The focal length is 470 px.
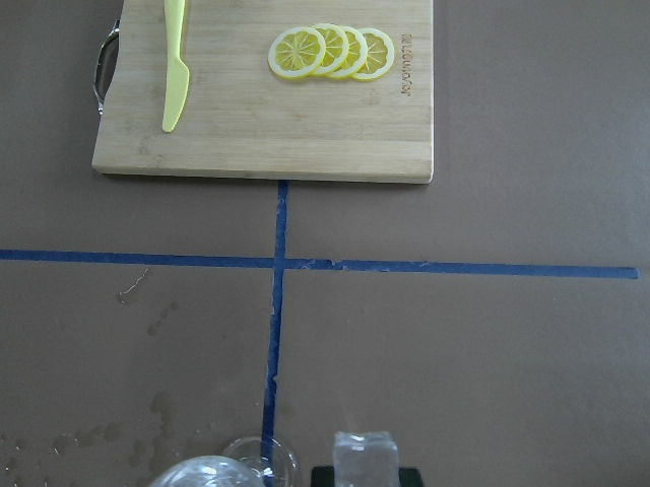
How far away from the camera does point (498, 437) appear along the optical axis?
390 mm

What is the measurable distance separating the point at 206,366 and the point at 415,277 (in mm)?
204

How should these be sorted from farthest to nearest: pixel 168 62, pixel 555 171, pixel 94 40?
1. pixel 94 40
2. pixel 168 62
3. pixel 555 171

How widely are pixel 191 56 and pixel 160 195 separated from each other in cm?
14.7

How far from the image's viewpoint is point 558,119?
1.507 ft

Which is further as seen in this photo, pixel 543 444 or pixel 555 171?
pixel 555 171

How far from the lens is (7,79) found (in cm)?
50.8

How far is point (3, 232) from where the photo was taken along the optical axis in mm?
462

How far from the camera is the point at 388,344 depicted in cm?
41.5

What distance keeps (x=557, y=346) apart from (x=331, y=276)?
0.674 ft

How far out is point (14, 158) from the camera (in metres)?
0.48

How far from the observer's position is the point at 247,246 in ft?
1.46

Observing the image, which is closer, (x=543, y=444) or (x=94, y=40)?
(x=543, y=444)

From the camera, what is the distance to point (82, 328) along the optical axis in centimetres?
43.3

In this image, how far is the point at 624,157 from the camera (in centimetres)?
44.6

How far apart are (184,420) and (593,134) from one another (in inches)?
18.26

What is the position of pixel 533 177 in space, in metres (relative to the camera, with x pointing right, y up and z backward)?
(0.197, 0.062, -0.446)

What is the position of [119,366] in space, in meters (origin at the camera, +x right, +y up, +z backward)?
(-0.186, -0.112, -0.422)

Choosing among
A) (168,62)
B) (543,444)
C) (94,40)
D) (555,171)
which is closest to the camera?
(543,444)

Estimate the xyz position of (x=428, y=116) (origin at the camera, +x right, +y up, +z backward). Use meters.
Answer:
(0.097, 0.120, -0.448)

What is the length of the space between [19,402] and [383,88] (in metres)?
0.44

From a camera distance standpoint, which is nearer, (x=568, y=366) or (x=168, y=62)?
(x=568, y=366)

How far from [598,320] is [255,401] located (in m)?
0.31
